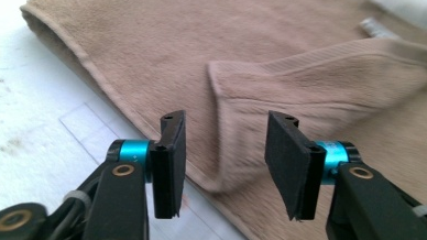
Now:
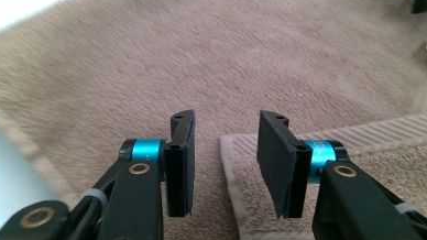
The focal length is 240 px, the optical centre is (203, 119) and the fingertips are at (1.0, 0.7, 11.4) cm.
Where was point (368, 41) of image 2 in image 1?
[321, 17]
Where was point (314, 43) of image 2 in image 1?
[279, 15]
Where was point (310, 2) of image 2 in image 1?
out of view
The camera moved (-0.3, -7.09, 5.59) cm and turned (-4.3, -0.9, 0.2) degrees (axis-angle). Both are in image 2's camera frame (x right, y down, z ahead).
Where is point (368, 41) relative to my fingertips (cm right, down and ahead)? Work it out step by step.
Match in image 1: (321, 17)
Lens distortion: small
Corrected for the turn = (321, 17) rotated by (4.3, 0.9, -0.2) degrees = (330, -6)
Parallax in y = -6 - 41 = -47 px
Pixels from centre = -6 - 119 = -125 px
Depth = (focal length · move down - pixels from centre · move ahead) / parallax = (240 · (-7.09) - (-125) · 5.59) / (-47) = (-1701.6 - (-698.75)) / (-47) = -1002.85 / (-47) = 21.3 cm
Right of the camera ≈ 14.8 cm
Down from the camera ≈ -7.0 cm
From the fingertips = (right, down, depth) - fingertips = (14.8, -7.0, 21.3) - (1.0, 0.7, 11.4) = (13.8, -7.7, 9.9) cm
Would closing now pinch that exact spot? no
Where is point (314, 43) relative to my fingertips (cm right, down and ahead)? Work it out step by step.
Match in image 1: (279, 15)
Lens distortion: small
Corrected for the turn = (279, 15) rotated by (4.3, 0.9, -0.2) degrees = (286, -8)
Parallax in y = -8 - 43 = -51 px
Pixels from centre = -8 - 119 = -127 px
Depth = (focal length · move down - pixels from centre · move ahead) / parallax = (240 · (-7.09) - (-127) · 5.59) / (-51) = (-1701.6 - (-709.93)) / (-51) = -991.67 / (-51) = 19.4 cm
Right of the camera = (x - centre x) · depth / focal length = (314 - 203) · 19.4 / 240 = 9.0 cm
Down from the camera = (y - centre y) · depth / focal length = (43 - 119) · 19.4 / 240 = -6.1 cm
From the fingertips = (right, down, depth) - fingertips = (9.0, -6.1, 19.4) - (1.0, 0.7, 11.4) = (8.0, -6.8, 8.0) cm
Would closing now pinch that exact spot? no
